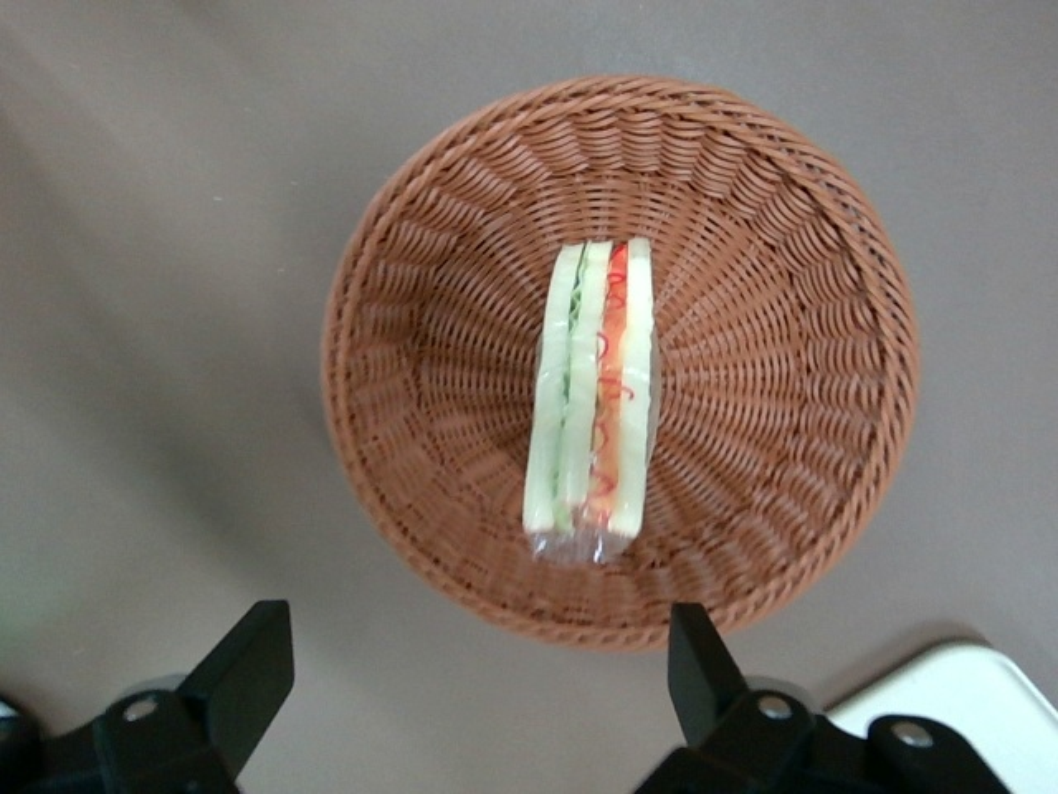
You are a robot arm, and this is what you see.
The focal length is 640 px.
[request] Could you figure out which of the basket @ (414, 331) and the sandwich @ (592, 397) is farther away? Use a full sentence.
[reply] Of the basket @ (414, 331) and the sandwich @ (592, 397), the more remote from the camera is the basket.
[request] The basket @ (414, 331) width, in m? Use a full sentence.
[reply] The real-world width of the basket @ (414, 331) is close to 0.289 metres.
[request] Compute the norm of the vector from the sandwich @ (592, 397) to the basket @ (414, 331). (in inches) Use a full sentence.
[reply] distance from the sandwich @ (592, 397) to the basket @ (414, 331) is roughly 5.3 inches
